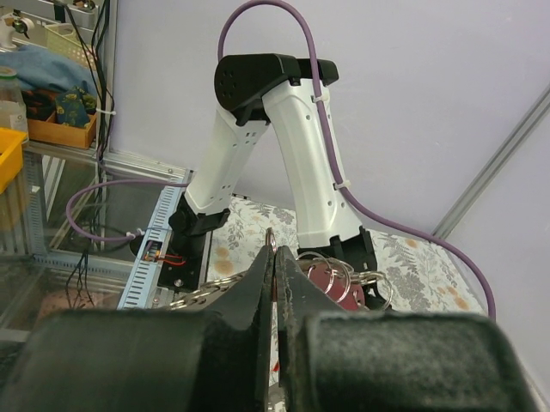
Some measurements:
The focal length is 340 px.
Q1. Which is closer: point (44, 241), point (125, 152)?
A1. Pretty sure it's point (44, 241).

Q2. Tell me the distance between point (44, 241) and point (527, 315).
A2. Roughly 1030 mm in a straight line.

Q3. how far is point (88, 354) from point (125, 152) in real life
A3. I'd say 919 mm.

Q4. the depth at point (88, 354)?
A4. The depth is 32 mm.

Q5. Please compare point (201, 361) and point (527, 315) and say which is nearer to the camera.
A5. I'd say point (201, 361).

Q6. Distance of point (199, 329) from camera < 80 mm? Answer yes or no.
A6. yes

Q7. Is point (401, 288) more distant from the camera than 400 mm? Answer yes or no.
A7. yes

